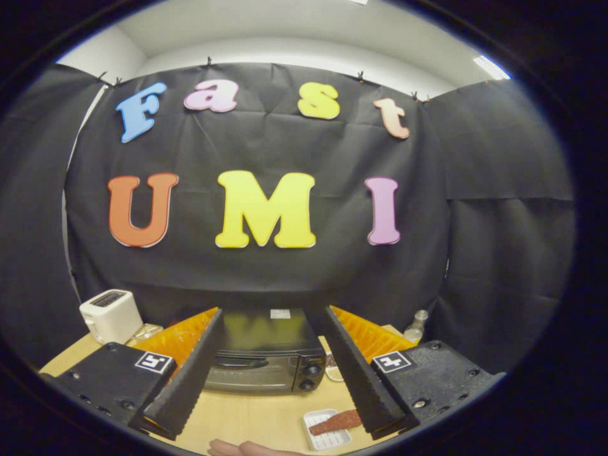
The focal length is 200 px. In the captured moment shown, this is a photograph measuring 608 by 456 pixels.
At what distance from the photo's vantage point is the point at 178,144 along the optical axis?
0.598 m

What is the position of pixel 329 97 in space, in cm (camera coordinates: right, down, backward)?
(14.5, -70.0, -76.4)

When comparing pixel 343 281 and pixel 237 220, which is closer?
pixel 237 220

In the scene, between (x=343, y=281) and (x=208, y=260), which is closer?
(x=208, y=260)

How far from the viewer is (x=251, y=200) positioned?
680 mm

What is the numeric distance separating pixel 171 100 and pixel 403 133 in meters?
1.097

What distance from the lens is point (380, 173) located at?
782 millimetres

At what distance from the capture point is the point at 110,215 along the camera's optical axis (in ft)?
1.660

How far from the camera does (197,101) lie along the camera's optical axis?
2.005ft

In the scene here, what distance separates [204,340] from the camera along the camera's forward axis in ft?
0.286

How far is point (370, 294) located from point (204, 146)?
924 millimetres

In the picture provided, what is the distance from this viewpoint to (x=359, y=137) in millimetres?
779

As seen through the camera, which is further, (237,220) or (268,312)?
(237,220)

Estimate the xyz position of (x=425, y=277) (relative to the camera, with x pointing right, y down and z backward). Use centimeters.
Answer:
(59.0, 26.2, -82.0)

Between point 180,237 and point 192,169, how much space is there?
28.1 cm

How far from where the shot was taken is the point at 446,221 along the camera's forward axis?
83.8 centimetres

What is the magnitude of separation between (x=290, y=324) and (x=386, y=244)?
53.5 centimetres
